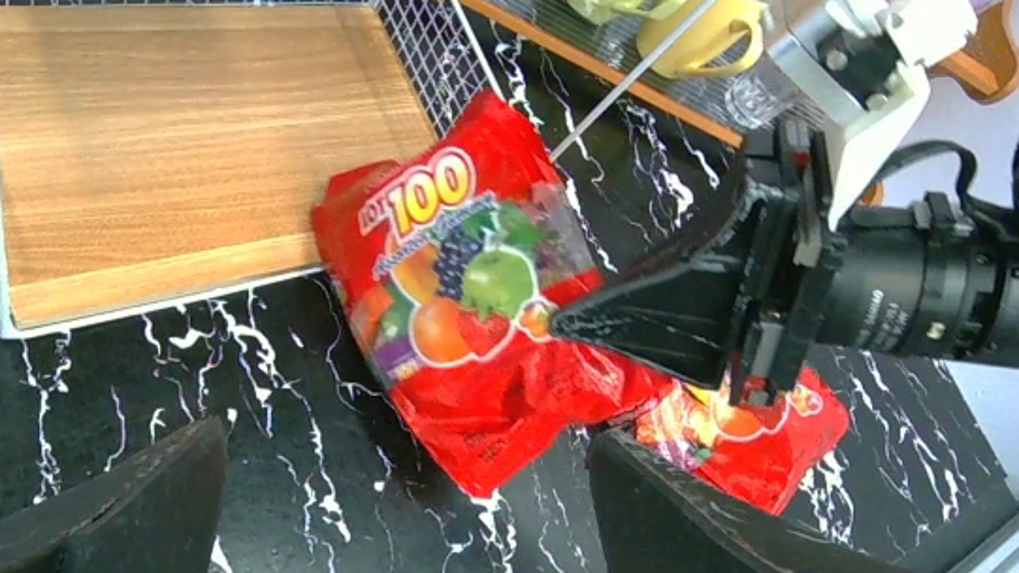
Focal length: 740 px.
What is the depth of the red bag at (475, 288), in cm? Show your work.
Physical size ≈ 15.7 cm
Endpoints: (406, 164), (557, 434)
Size in the image = √((557 - 406)² + (434 - 164)²) = 309 px
Distance = focal length · physical size / size in the image = 740 · 15.7 / 309 = 37.6 cm
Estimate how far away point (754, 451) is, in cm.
47.5
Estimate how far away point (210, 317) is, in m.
0.406
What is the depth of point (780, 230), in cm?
26.2
